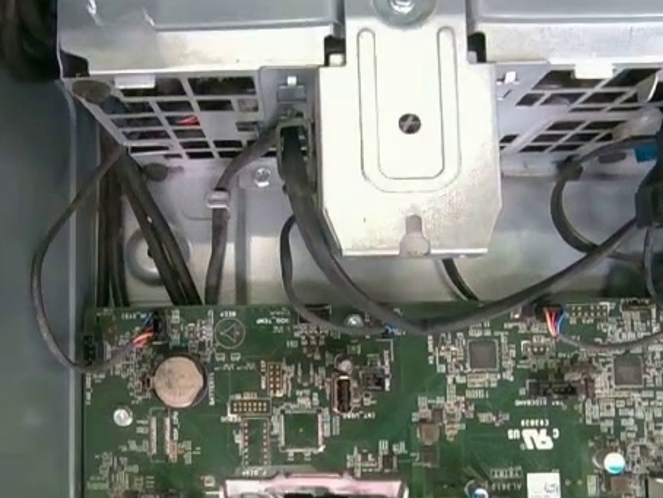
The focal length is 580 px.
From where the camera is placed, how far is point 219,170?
258 millimetres

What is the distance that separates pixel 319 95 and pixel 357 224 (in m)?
0.04

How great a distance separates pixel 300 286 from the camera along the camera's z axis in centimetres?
24.9

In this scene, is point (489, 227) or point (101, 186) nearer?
point (489, 227)

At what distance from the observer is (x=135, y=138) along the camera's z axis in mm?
215

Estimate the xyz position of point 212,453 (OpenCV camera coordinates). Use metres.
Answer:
(-0.048, 0.082, 0.224)

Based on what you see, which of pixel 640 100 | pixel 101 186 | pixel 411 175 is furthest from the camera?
pixel 101 186

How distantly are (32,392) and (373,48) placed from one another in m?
0.15

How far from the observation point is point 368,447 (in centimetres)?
22.9

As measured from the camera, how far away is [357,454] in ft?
0.75

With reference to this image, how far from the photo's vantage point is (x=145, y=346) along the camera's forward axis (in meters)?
0.23

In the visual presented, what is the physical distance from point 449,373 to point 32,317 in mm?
159

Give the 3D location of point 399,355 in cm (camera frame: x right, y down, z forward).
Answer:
(2.7, 4.3, 23.5)

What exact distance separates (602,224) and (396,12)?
0.493ft

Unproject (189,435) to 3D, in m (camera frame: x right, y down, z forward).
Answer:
(-0.057, 0.075, 0.225)

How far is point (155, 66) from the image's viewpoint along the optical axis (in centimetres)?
16.2

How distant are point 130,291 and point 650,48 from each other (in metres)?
0.20

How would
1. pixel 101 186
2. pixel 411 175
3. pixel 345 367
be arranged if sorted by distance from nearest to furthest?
pixel 411 175 → pixel 345 367 → pixel 101 186

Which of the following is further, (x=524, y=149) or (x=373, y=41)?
(x=524, y=149)

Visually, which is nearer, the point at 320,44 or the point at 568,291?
the point at 320,44

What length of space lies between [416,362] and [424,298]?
30 millimetres

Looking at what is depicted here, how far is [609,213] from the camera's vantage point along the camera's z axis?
0.27 m

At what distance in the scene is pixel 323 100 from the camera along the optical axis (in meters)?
0.16
